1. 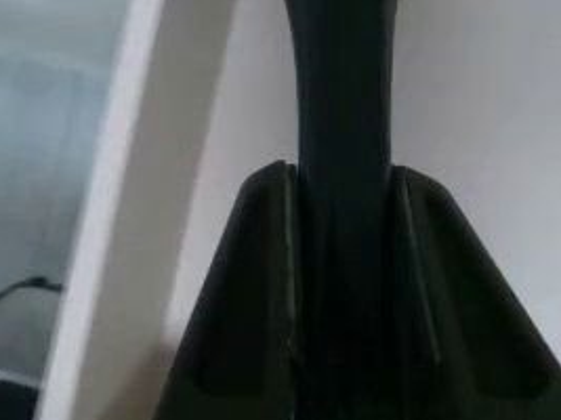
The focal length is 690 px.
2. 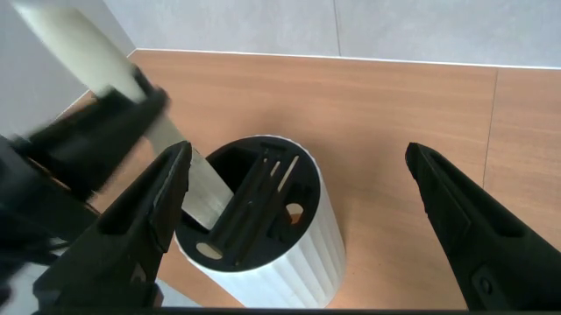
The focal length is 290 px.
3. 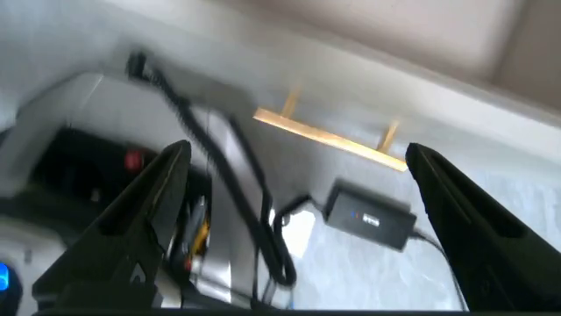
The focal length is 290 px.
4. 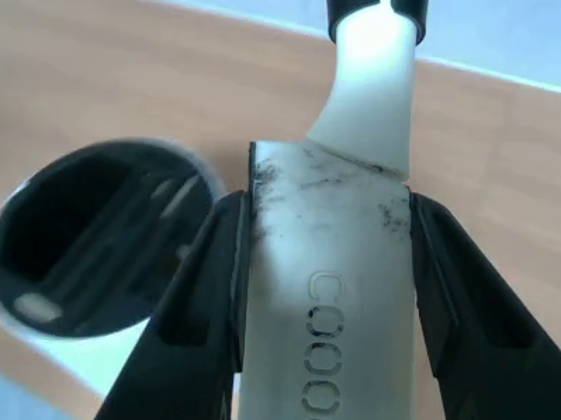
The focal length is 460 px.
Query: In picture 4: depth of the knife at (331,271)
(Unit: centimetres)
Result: The camera is 11.3 centimetres from the knife at (331,271).
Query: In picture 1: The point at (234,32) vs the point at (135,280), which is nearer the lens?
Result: the point at (135,280)
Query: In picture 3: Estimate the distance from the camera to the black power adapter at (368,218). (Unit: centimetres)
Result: I'd estimate 71.9 centimetres.
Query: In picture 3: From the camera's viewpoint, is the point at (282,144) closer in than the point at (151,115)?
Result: no
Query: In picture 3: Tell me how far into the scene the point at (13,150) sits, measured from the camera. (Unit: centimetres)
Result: Close to 43.7 centimetres.
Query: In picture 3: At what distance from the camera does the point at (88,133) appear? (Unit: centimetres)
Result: Approximately 48.7 centimetres.
